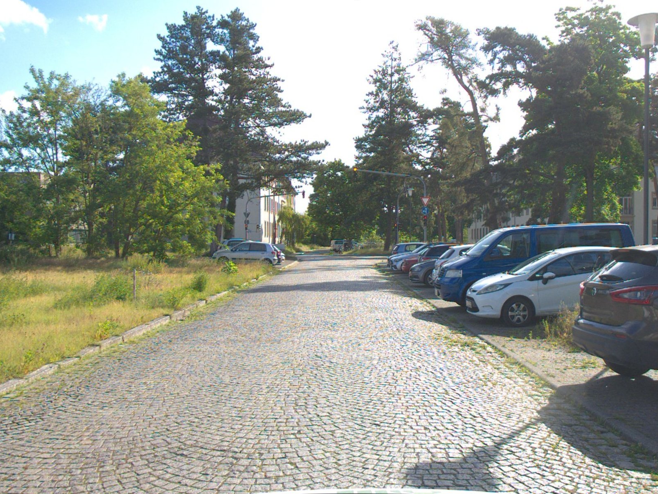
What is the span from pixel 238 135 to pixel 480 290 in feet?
147

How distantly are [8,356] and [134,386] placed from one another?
2.18 meters

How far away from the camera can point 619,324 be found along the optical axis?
22.8ft

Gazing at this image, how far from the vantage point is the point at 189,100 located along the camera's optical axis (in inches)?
2343

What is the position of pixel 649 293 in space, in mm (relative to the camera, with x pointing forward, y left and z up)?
(6649, -3261, -454)

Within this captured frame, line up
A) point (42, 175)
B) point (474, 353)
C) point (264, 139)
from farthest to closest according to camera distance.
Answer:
point (264, 139)
point (42, 175)
point (474, 353)

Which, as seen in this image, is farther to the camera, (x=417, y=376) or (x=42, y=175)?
(x=42, y=175)

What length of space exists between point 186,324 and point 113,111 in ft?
86.2

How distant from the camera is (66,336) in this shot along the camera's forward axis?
1015 cm

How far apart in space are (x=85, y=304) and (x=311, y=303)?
5481mm

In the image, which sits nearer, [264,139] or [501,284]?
[501,284]

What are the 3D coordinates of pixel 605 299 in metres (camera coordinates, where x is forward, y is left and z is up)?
(7.31, -3.08, -0.56)

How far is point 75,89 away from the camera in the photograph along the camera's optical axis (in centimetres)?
3566

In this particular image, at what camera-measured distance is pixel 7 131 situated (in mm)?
37634

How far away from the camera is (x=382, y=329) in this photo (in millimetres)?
12213

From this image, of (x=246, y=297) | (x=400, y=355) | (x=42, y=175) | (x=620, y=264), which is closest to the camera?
(x=620, y=264)

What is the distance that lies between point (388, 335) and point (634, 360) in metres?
5.23

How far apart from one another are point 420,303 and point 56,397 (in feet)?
40.6

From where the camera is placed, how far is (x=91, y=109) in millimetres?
35925

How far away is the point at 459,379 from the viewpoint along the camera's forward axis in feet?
24.8

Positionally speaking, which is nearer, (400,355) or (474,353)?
(400,355)

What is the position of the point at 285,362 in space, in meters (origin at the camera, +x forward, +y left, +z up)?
(8.59, 0.56, -1.41)

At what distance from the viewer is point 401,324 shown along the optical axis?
12811 millimetres
